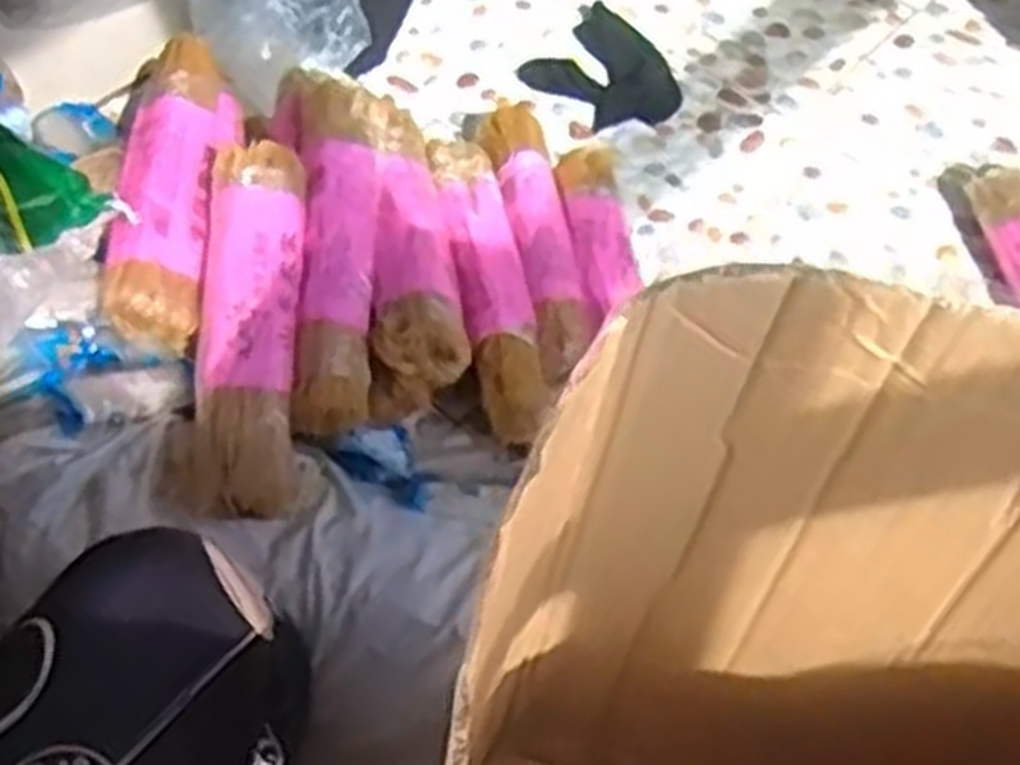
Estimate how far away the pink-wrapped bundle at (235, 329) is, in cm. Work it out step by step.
Edges: (244, 144), (232, 518)
Physical size ≈ 32.6 cm
Size in pixels = √((244 - 232)² + (518 - 144)²) = 374 px
Focal length ≈ 1240 px
Distance from the camera = focal length · physical size / size in pixels = 1240 · 32.6 / 374 = 108.1 cm
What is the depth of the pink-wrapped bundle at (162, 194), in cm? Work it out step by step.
Edges: (202, 40), (128, 341)
Physical size ≈ 29.8 cm
Size in pixels = √((202 - 128)² + (341 - 40)²) = 310 px
Distance from the camera = focal length · physical size / size in pixels = 1240 · 29.8 / 310 = 119.2 cm
